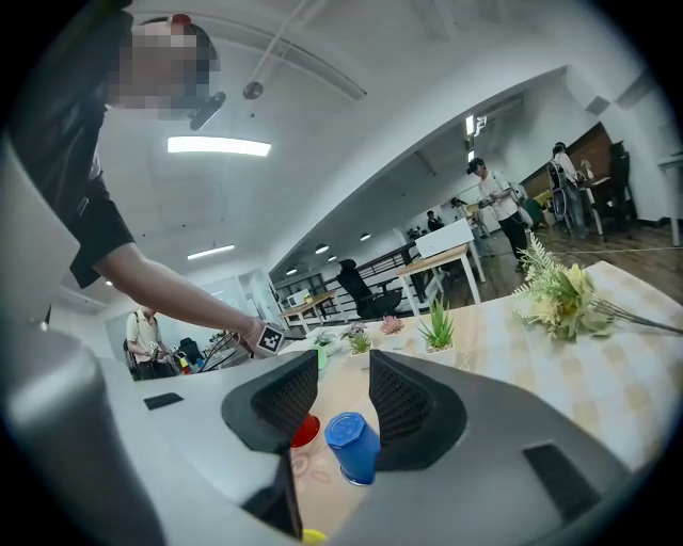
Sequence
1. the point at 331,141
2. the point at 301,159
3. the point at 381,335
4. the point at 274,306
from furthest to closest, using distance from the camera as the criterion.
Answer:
the point at 274,306 > the point at 301,159 > the point at 331,141 > the point at 381,335

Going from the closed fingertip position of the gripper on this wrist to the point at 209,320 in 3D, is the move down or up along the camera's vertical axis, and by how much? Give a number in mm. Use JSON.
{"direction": "down", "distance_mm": 51}

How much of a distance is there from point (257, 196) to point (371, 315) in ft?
12.713

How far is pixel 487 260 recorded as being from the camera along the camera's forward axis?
2758mm

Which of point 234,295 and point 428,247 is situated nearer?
point 428,247

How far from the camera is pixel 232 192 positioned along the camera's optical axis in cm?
301.7

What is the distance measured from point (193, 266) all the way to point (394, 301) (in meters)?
5.439

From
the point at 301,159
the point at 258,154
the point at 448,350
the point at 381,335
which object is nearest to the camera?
the point at 448,350

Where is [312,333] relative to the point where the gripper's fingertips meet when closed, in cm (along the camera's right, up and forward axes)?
(-16.7, -29.1, 76.6)

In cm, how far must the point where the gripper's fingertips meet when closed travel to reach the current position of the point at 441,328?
22.5

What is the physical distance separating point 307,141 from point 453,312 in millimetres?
3567

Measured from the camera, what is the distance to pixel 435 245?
5.519 ft

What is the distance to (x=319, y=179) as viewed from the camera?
288.9 centimetres

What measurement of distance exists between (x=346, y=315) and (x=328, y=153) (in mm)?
3259

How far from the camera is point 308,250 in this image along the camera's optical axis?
19.400 feet

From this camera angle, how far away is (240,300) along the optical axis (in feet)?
14.997

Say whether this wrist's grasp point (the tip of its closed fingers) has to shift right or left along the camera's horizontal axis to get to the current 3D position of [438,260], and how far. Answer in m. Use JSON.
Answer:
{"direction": "right", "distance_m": 0.954}

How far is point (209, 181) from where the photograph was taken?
240.2 centimetres

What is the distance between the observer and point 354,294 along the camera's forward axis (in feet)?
6.765

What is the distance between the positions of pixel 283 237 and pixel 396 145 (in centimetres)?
355.0

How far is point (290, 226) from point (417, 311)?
3519 mm

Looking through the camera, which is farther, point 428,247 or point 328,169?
point 328,169

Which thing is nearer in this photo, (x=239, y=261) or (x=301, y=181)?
(x=301, y=181)

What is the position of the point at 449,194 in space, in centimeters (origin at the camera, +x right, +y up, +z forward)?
(399.2, 292.2, 501.9)

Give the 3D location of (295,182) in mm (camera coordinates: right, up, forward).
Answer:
(-1103, 2084, 3365)

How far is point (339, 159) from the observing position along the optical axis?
2466 mm

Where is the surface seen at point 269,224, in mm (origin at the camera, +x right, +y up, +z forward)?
(-2281, 1506, 4649)
